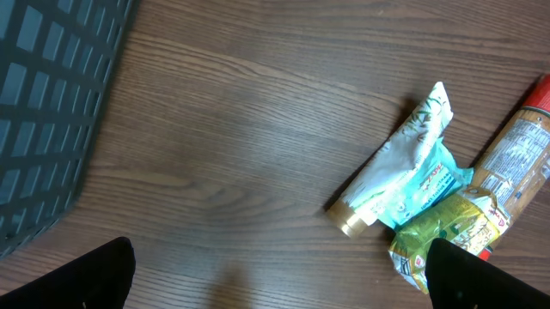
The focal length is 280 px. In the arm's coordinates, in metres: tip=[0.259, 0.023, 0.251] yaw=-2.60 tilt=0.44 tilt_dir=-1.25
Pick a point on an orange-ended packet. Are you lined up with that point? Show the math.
Orange-ended packet: at (518, 154)
Spot straight below the gripper: (253, 176)
Error right in the picture ≈ 0.333 m
Error up in the picture ≈ 0.034 m
Picture right, in the arm's axes = (cos(yaw), sin(yaw)) = (cos(-2.60), sin(-2.60)) = (-0.857, -0.516)
Picture up, in the arm's axes = (-sin(yaw), cos(yaw)) = (0.516, -0.857)
Move = error right × picture right + error up × picture up = 0.333 × (-0.857, -0.516) + 0.034 × (0.516, -0.857) = (-0.268, -0.201) m
New position = tip + move = (0.259, 0.023) + (-0.268, -0.201) = (-0.009, -0.178) m
Distance to move = √((-0.268)² + (-0.201)²) = 0.335 m
Lined up (within 0.02 m)? 0.335 ≥ 0.02, so no
